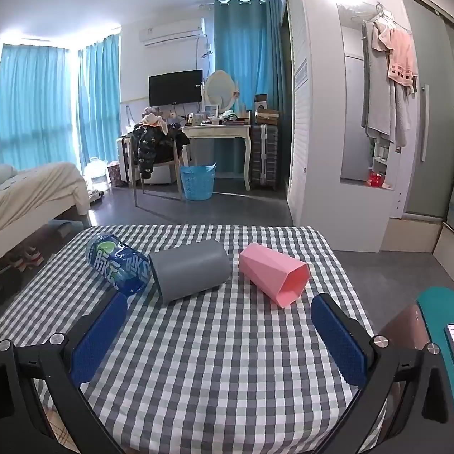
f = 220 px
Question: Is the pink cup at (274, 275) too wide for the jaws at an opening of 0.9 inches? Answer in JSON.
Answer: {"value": true}

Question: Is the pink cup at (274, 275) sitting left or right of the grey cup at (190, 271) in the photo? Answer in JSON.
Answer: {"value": "right"}

